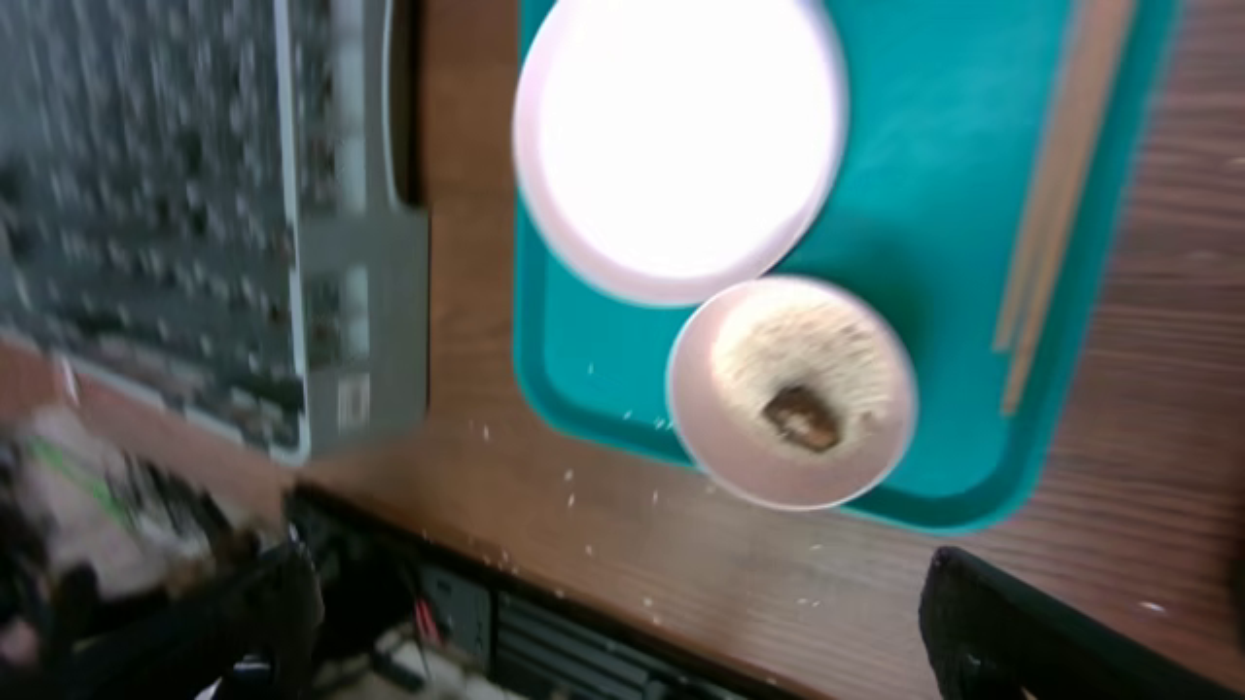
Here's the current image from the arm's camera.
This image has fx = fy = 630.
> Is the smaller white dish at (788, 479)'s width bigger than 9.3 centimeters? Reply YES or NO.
YES.
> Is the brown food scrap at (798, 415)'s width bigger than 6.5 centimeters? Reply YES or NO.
NO.
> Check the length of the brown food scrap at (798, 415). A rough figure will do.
4 centimeters.
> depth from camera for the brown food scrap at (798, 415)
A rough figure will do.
33 centimeters.
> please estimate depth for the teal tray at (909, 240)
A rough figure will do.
31 centimeters.
